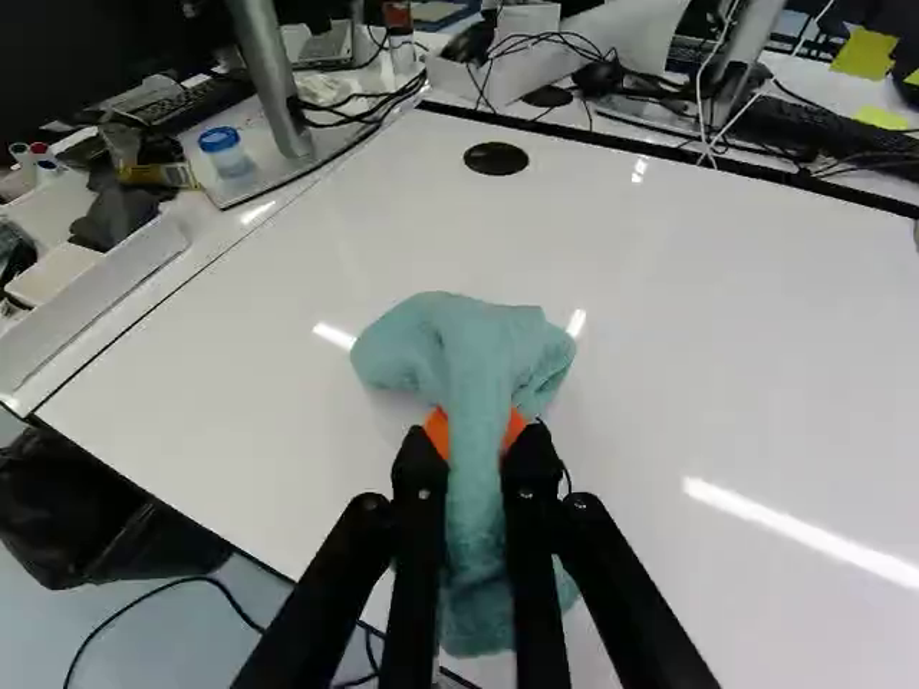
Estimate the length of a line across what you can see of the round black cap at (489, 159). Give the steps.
Physical size ≈ 9.0 cm
Opposite edges: (463, 159), (529, 159)
Apparent size = 529 − 463 = 66 px
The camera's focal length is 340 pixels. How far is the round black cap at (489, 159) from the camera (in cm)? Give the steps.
Depth = focal length × physical size / apparent size = 340 × 9.0 / 66 = 46.4 cm
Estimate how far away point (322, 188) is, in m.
0.426
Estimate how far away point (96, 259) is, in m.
0.358
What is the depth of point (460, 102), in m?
0.555
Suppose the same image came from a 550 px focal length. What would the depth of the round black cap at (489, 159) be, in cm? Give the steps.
Depth = focal length × physical size / apparent size = 550 × 9.0 / 66 = 75.0 cm
